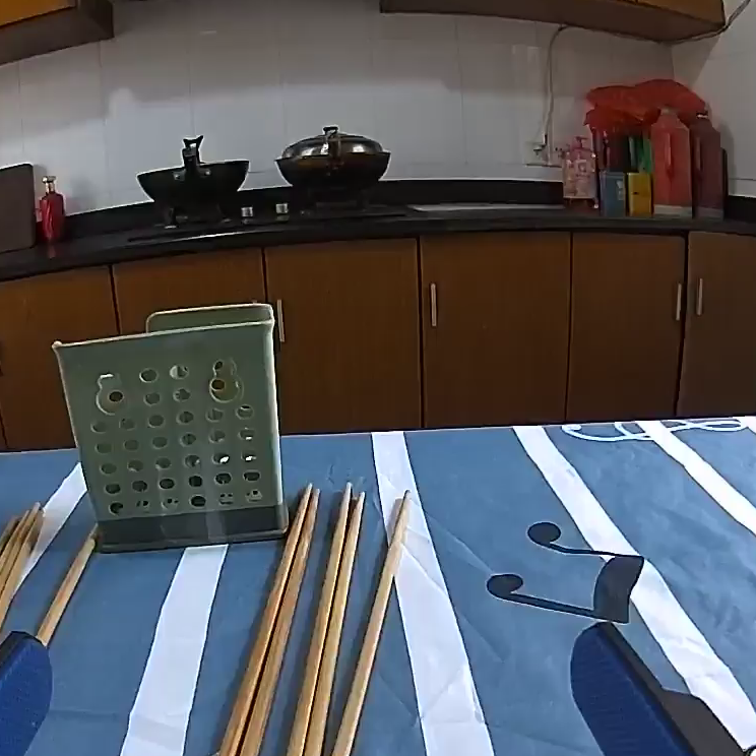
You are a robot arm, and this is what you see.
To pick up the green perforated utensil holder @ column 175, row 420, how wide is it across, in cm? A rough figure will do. Around 13 centimeters across.
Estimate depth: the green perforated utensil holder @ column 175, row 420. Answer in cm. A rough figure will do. Its depth is about 37 centimeters.
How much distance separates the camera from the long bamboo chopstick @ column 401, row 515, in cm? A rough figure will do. Around 42 centimeters.
